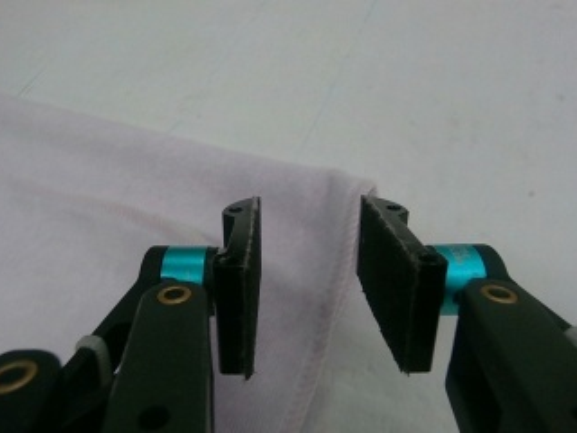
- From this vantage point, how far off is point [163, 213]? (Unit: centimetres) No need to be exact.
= 18
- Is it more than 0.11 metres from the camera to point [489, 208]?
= yes
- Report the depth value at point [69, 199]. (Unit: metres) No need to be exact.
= 0.19
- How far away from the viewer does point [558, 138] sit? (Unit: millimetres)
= 165
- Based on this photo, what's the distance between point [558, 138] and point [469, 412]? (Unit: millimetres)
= 142
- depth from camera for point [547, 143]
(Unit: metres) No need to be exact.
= 0.16
